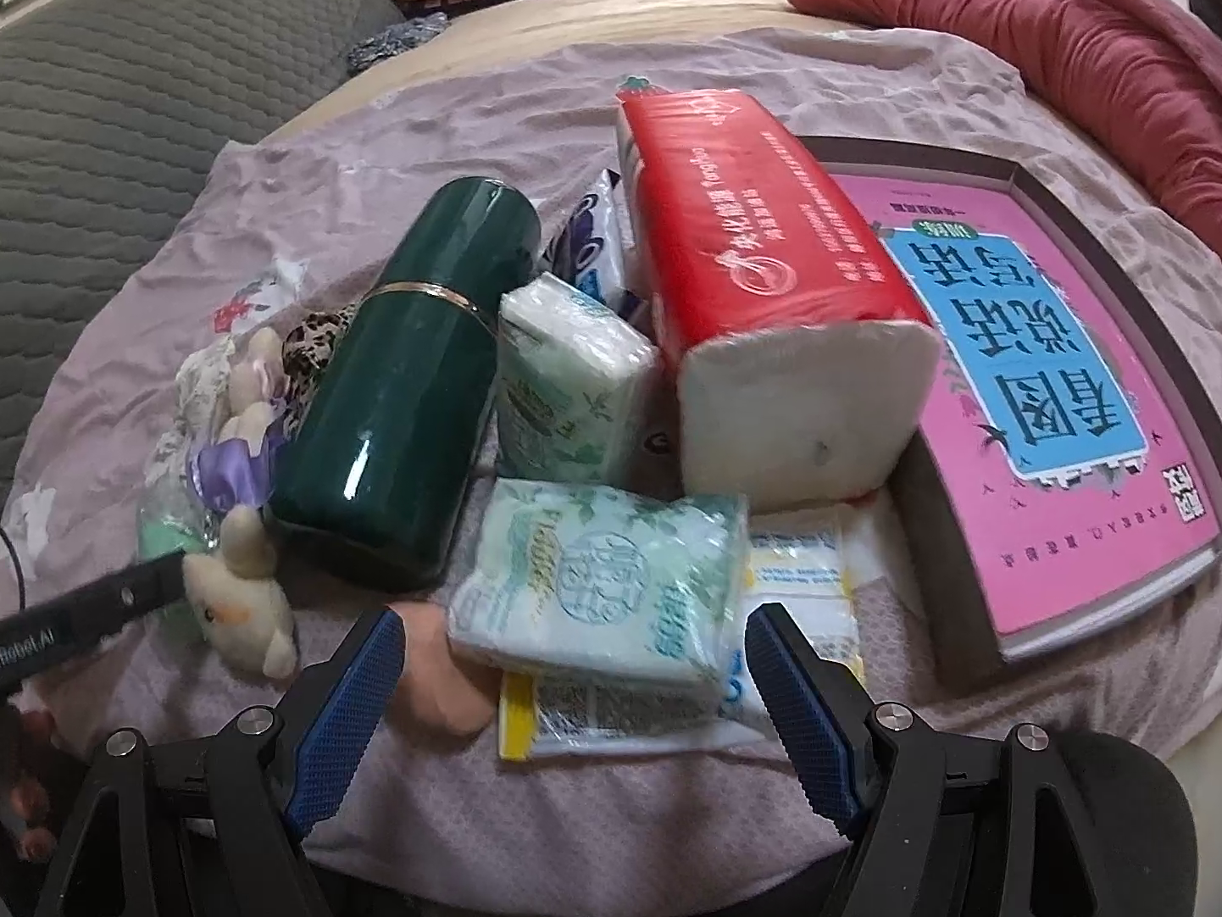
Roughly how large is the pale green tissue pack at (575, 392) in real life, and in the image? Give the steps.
Actual size ≈ 5.8 cm
Opposite edges: (570, 481), (581, 293)
Size in pixels = √((581 - 570)² + (481 - 293)²) = 188 px
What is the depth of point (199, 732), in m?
0.168
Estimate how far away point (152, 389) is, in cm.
29.8
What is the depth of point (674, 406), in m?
0.136
